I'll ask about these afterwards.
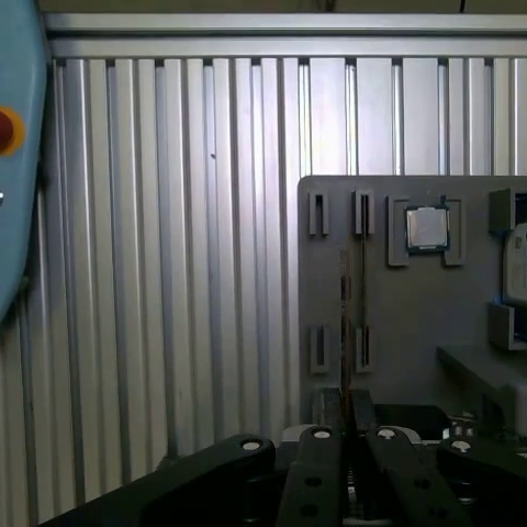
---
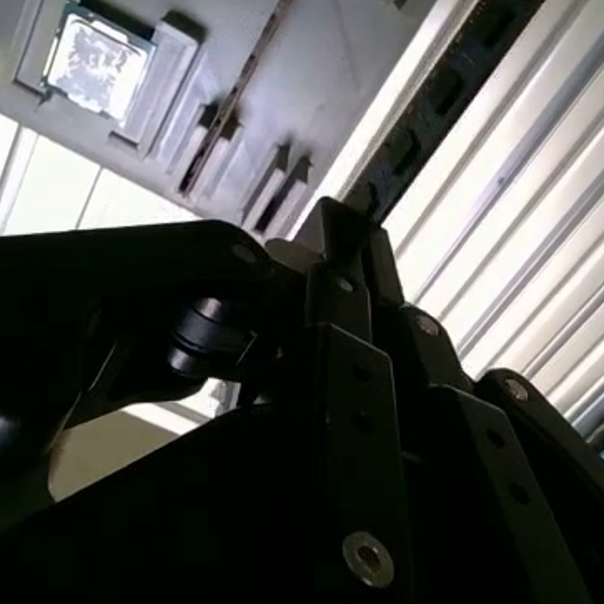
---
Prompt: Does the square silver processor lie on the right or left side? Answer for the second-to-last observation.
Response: right

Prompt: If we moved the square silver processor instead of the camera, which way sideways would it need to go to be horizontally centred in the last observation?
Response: right

